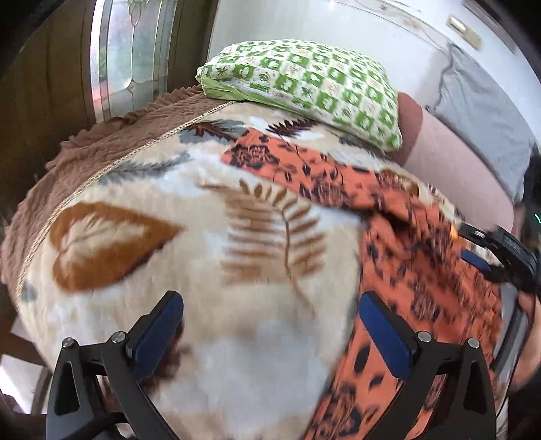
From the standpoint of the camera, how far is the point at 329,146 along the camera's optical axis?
0.39 meters

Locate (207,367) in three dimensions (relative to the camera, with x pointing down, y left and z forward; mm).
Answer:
(100, 46, 126)

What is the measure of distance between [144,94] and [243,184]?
2.432 ft

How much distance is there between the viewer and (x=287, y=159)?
311 mm

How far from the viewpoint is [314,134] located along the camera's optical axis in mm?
407

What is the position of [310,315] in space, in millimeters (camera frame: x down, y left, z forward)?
(72, -35, 167)

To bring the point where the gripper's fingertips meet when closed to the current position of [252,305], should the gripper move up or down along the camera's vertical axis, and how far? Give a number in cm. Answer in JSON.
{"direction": "down", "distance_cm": 2.4}

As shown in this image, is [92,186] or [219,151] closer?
[92,186]

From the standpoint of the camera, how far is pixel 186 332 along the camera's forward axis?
5.45 inches

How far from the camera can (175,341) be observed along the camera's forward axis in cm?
13.3

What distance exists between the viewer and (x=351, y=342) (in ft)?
0.51

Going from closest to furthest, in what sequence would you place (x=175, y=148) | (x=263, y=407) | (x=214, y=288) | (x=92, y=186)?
(x=263, y=407) → (x=214, y=288) → (x=92, y=186) → (x=175, y=148)

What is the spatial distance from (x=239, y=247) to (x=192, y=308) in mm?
73

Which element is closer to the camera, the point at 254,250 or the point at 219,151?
the point at 254,250

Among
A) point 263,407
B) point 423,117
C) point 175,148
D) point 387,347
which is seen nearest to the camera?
point 387,347

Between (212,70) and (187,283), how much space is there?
444 millimetres

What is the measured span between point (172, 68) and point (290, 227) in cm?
90.0

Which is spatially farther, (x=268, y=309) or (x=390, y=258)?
(x=390, y=258)

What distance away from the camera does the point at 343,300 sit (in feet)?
0.62

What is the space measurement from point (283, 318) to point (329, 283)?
64mm

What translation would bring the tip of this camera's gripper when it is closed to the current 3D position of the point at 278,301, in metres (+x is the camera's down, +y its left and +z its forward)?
(0.023, -0.008, 0.036)

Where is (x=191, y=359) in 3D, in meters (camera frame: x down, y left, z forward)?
(0.095, 0.058, 0.127)

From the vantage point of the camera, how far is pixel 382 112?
36.7cm

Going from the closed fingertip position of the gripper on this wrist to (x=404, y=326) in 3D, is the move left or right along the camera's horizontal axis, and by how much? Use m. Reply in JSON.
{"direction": "right", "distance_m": 0.060}

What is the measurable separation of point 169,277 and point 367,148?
48.9 centimetres

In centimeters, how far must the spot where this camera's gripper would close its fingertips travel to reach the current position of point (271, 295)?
4.3

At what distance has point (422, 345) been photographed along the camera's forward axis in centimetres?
5.5
